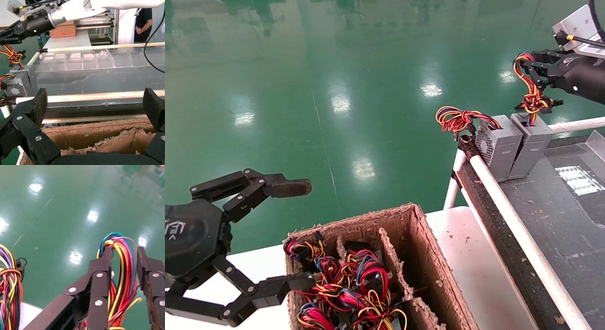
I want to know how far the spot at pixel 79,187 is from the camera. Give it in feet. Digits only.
7.7
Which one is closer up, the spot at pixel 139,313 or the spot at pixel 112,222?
spot at pixel 139,313
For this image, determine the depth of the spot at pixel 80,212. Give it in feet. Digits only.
6.7
